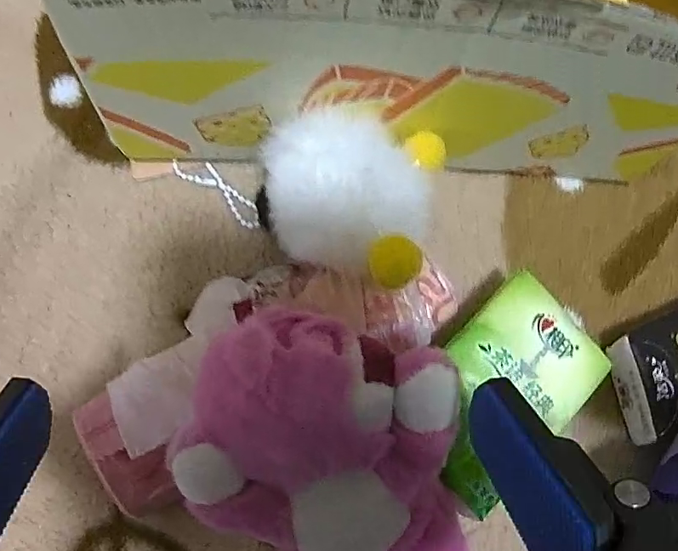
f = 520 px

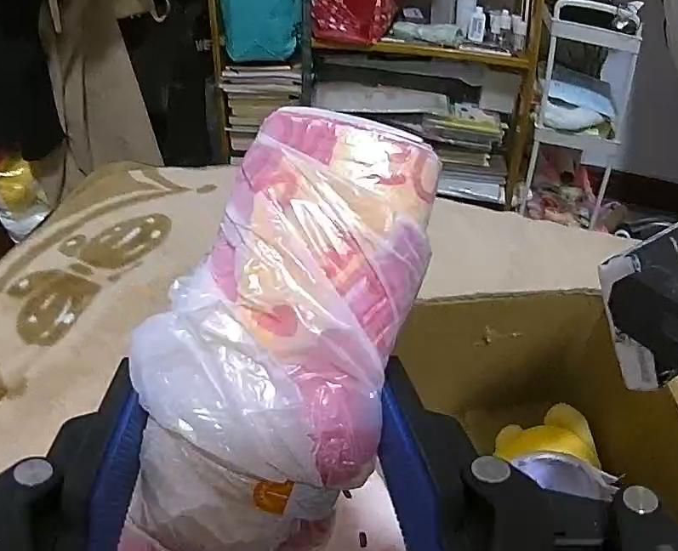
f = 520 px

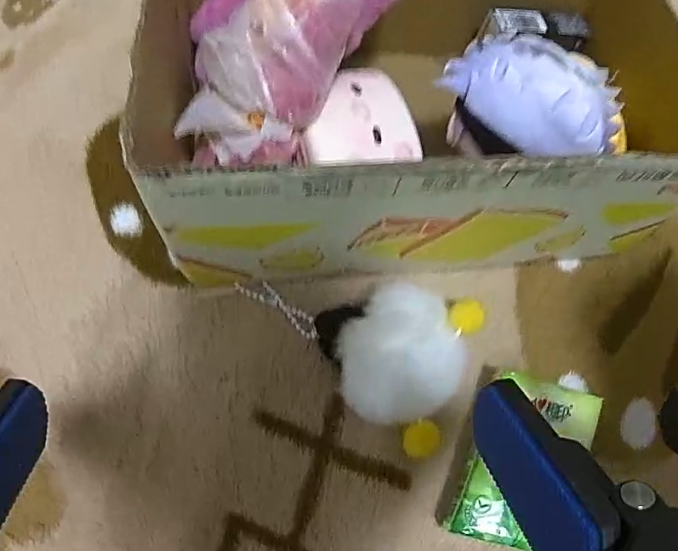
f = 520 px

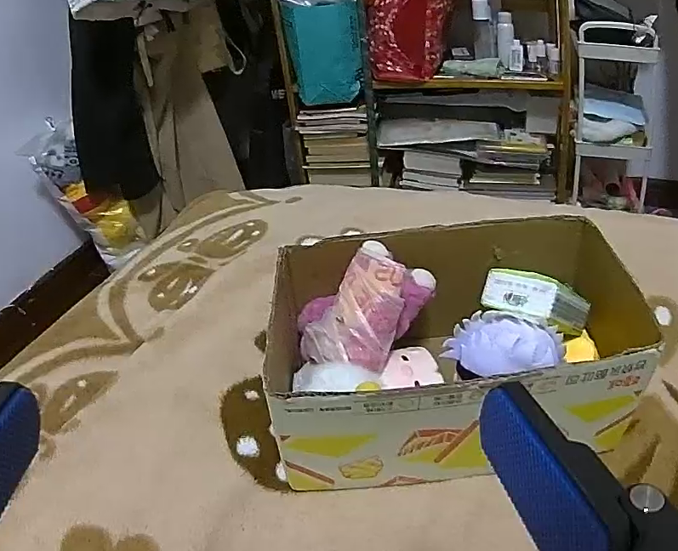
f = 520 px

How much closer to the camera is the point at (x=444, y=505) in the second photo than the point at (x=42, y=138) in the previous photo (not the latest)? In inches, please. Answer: 7.5 inches
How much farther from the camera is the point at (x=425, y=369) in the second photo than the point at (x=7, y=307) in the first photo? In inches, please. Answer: 4.6 inches
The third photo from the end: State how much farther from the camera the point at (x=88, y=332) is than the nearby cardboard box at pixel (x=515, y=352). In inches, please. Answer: 3.0 inches
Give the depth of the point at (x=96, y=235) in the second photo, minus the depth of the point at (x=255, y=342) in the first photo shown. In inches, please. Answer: 14.8 inches
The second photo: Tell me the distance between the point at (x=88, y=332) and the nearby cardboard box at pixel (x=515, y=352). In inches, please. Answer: 12.1 inches
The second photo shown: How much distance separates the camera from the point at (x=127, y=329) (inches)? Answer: 14.9 inches
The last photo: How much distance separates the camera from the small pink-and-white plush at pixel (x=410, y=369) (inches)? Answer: 13.9 inches
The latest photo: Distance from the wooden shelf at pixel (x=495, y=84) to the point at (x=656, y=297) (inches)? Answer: 31.7 inches
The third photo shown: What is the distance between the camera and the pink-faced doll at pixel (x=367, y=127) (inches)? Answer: 8.6 inches
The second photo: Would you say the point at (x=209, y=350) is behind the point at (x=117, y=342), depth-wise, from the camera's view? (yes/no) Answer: no
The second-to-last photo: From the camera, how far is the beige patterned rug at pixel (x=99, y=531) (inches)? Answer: 7.8 inches
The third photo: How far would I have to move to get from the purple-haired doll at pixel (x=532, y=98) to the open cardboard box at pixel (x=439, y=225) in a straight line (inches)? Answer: 2.4 inches
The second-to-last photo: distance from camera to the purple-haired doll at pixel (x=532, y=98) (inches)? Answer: 7.1 inches
